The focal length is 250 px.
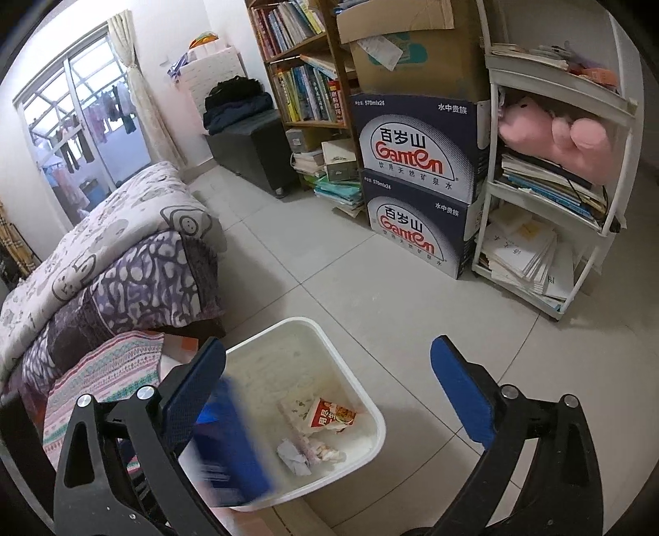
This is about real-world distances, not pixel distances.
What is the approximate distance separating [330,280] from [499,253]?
489 mm

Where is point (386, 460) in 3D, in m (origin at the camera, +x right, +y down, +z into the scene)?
(0.109, 0.373, 0.384)

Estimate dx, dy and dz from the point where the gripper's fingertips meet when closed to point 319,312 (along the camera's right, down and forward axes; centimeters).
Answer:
(-3.0, 8.1, 56.0)

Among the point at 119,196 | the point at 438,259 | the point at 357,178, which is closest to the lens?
the point at 438,259

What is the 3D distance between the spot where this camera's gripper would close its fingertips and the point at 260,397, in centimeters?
36.3

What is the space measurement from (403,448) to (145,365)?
1.684 feet

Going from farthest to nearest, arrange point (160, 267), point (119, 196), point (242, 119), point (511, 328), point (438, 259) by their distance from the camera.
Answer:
point (242, 119) → point (119, 196) → point (438, 259) → point (511, 328) → point (160, 267)

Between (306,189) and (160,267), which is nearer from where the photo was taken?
(160,267)

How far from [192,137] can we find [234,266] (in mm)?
1784

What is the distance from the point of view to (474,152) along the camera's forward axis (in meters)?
0.408

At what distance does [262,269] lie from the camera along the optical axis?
34.16 inches

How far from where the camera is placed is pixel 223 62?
4.312ft

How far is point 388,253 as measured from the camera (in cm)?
78.9

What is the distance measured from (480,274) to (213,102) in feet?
6.030

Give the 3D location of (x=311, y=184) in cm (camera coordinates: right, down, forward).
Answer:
(-8.5, -39.2, 112.5)

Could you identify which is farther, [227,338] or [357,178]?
[357,178]

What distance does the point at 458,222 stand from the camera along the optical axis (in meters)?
0.538

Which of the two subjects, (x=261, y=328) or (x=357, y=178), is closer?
(x=261, y=328)

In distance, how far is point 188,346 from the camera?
514 mm

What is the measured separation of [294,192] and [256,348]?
1029mm

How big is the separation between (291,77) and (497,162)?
810 millimetres

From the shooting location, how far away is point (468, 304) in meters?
0.591

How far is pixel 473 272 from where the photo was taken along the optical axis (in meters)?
0.654

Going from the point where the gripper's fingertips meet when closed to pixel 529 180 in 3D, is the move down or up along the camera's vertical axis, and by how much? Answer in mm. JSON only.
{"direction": "up", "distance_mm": 211}

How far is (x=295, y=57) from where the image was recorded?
0.696 metres

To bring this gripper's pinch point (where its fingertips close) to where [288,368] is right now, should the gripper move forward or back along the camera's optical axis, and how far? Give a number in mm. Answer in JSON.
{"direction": "forward", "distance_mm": 269}

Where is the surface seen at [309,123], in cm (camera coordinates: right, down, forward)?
(-7.7, -54.4, 83.9)
